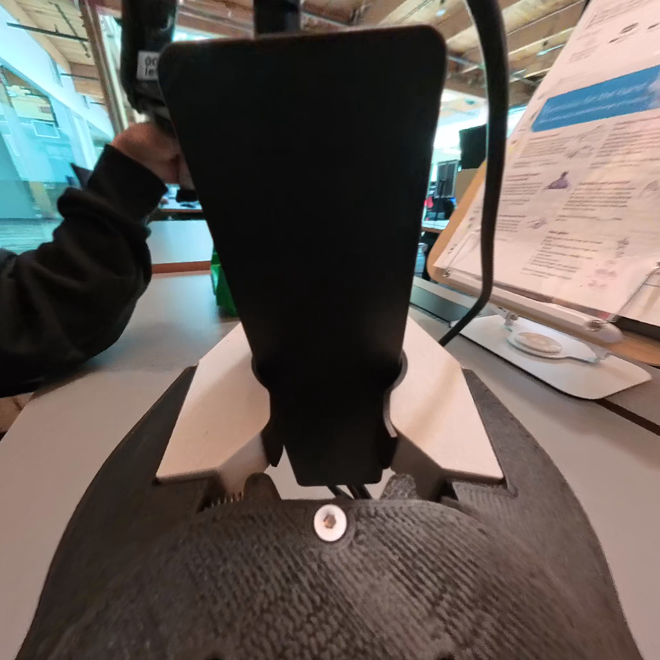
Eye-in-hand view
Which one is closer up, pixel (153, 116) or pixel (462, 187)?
pixel (153, 116)
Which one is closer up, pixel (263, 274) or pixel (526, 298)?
pixel (263, 274)
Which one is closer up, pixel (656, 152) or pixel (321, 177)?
pixel (321, 177)
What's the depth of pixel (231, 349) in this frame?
9.8 cm
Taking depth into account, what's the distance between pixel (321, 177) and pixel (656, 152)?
42.7 cm
